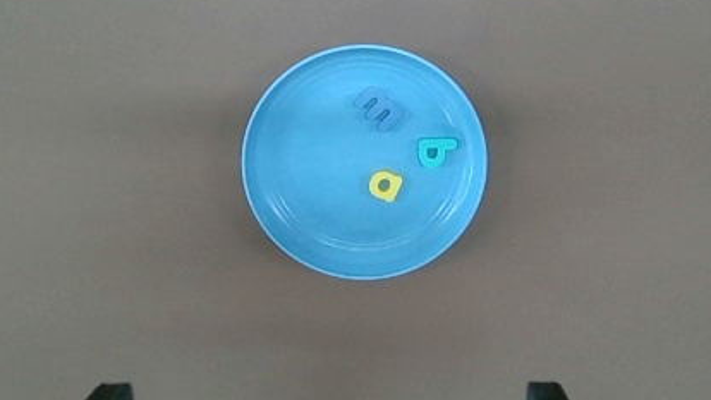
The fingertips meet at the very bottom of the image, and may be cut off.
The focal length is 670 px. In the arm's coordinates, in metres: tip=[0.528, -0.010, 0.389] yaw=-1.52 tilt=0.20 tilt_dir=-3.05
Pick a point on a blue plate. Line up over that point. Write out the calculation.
Blue plate: pixel (363, 143)
Going straight down, the gripper lands at: (355, 84)
Offset right in the image ≈ 0.005 m
Offset up in the image ≈ -0.048 m
Image right, in the arm's axes = (cos(yaw), sin(yaw)) = (cos(-1.52), sin(-1.52)) = (0.051, -0.999)
Image up, in the arm's axes = (-sin(yaw), cos(yaw)) = (0.999, 0.051)
Move = offset right × image right + offset up × image up = 0.005 × (0.051, -0.999) + (-0.048) × (0.999, 0.051) = (-0.048, -0.007) m
Goal = tip + move = (0.528, -0.010) + (-0.048, -0.007) = (0.480, -0.017) m
Length of the move = √((-0.048)² + (-0.007)²) = 0.049 m
Lined up before moving (within 0.02 m)? 0.049 ≥ 0.02, so no
